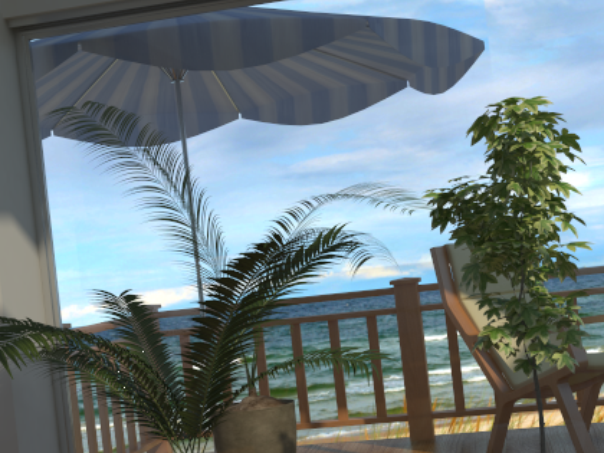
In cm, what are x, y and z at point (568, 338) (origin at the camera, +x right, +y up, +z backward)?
(78, -33, -382)

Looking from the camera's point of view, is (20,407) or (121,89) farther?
(121,89)

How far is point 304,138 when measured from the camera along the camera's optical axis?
15.2 feet

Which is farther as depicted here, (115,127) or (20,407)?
(115,127)

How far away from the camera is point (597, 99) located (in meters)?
4.49

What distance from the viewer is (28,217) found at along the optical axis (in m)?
4.72

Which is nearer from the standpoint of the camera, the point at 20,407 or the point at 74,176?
the point at 20,407

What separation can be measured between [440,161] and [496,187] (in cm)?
78

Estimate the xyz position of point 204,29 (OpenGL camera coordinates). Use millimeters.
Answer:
(-359, 725, -4708)

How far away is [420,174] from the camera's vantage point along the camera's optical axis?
4582 millimetres

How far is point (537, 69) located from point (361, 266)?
36.2 inches

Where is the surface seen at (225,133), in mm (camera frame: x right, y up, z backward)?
(-284, 343, -4694)

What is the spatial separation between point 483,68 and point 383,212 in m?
0.61

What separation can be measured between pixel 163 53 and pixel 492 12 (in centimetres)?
120

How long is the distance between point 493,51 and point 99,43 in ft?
4.75

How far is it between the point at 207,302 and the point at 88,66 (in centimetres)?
170

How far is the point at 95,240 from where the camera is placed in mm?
4769

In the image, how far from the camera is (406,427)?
4585mm

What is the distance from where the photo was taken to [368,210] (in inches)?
182

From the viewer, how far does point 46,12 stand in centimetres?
469

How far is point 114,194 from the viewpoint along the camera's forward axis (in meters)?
4.76
